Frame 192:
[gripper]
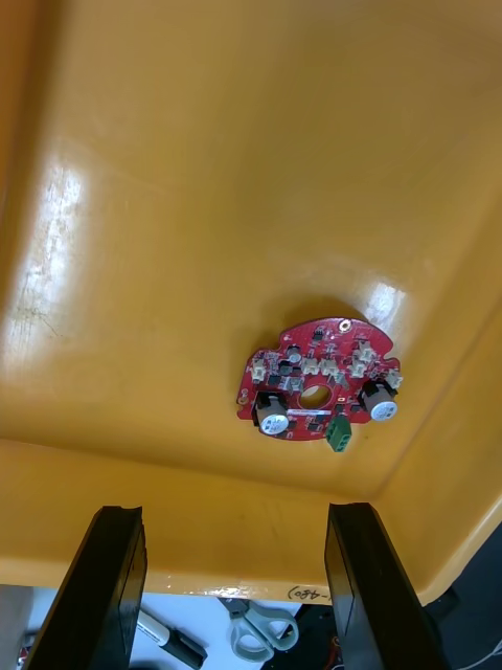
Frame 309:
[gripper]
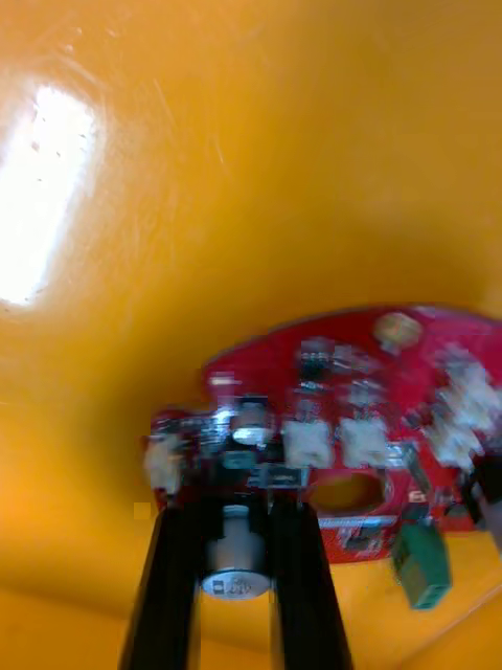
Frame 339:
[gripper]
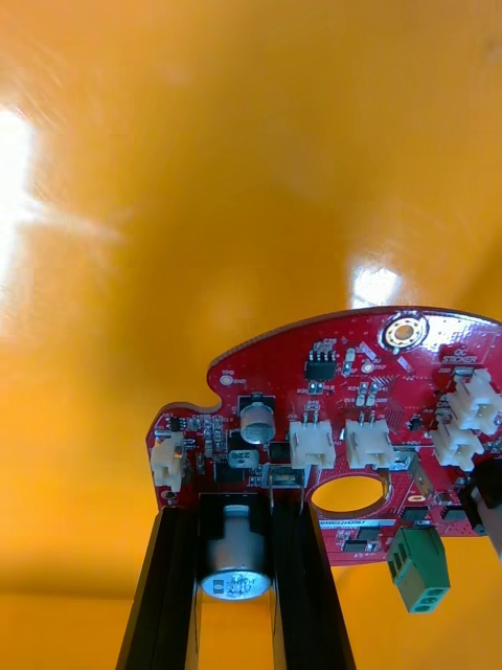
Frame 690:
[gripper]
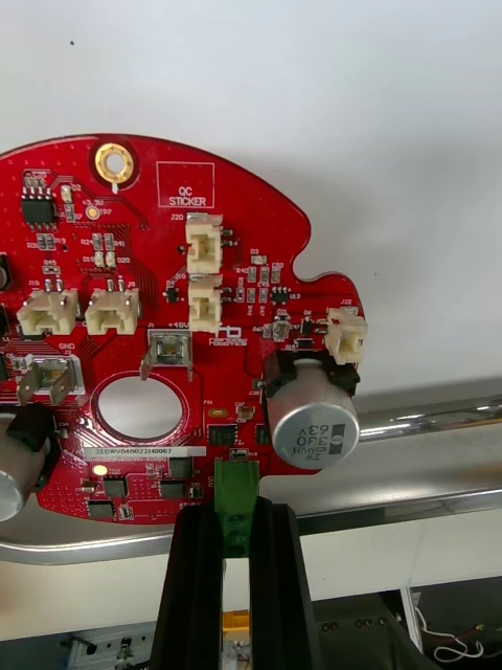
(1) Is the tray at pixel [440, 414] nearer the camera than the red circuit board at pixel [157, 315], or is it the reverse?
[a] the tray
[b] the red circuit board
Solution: [b] the red circuit board
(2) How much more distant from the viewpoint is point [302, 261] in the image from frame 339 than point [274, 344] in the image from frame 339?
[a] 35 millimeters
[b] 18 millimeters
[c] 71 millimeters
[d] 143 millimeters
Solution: [a] 35 millimeters
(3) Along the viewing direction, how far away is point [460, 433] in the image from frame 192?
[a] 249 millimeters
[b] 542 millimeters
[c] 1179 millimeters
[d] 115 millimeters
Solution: [a] 249 millimeters
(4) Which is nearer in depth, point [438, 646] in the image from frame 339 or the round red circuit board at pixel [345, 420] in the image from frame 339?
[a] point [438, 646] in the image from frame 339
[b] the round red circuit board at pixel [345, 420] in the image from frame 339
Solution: [b] the round red circuit board at pixel [345, 420] in the image from frame 339
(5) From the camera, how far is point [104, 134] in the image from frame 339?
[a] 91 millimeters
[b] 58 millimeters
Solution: [a] 91 millimeters
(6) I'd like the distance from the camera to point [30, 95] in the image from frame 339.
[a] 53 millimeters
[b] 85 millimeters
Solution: [b] 85 millimeters
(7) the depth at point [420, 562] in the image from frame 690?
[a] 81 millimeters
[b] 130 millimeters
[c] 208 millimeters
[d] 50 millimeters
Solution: [c] 208 millimeters
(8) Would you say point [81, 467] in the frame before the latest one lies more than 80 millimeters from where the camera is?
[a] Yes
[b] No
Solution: [a] Yes
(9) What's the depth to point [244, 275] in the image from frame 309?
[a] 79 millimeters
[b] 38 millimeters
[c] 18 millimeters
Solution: [a] 79 millimeters
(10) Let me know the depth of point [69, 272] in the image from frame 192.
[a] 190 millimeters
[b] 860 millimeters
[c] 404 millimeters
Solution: [a] 190 millimeters
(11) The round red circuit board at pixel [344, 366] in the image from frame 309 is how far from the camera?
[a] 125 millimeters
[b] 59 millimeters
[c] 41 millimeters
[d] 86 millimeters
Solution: [d] 86 millimeters
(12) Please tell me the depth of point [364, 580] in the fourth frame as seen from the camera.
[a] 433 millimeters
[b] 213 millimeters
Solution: [b] 213 millimeters
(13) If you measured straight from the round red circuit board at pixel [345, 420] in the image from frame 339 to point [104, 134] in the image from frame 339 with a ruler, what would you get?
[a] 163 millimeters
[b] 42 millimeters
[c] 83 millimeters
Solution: [c] 83 millimeters
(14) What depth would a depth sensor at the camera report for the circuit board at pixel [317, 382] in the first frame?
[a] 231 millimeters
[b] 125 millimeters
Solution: [a] 231 millimeters
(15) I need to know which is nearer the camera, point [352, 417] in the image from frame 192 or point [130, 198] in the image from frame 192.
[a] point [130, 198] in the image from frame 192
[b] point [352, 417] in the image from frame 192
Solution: [a] point [130, 198] in the image from frame 192
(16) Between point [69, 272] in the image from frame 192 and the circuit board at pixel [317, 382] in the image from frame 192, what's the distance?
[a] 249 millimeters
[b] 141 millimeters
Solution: [b] 141 millimeters
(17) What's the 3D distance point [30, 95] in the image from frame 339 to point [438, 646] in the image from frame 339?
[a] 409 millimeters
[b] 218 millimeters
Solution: [b] 218 millimeters
